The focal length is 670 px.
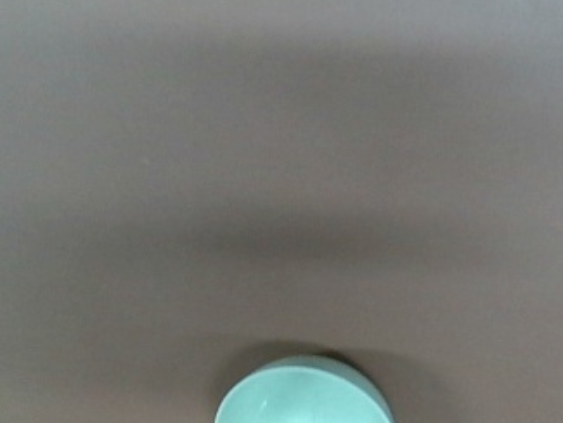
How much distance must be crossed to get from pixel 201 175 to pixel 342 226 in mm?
102

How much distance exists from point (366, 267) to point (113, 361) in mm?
224

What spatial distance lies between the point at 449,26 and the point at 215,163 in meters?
0.178

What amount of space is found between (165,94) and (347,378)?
0.738 ft

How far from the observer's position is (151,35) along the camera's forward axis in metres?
0.459

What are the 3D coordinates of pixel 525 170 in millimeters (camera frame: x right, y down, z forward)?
(155, -27, 413)

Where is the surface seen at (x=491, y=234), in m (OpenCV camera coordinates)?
(0.139, 0.015, 0.431)

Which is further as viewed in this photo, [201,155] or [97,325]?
[97,325]

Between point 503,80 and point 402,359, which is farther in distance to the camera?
point 402,359

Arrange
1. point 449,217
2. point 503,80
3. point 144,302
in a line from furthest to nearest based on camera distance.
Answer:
point 144,302
point 449,217
point 503,80

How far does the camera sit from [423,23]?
1.336 feet

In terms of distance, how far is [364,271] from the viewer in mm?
465

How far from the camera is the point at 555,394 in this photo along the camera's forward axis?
0.450 metres

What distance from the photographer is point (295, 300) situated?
0.487 m

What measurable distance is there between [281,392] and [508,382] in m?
0.170

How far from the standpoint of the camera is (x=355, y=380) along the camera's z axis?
0.460 metres

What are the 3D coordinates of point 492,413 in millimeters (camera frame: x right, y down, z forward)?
(156, 149, 469)

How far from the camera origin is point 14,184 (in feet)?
1.714

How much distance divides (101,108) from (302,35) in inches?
5.84

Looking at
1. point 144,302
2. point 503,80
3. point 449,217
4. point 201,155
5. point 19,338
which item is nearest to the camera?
point 503,80

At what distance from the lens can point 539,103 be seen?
399mm

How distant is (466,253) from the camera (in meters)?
0.440

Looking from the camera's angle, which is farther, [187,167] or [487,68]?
[187,167]
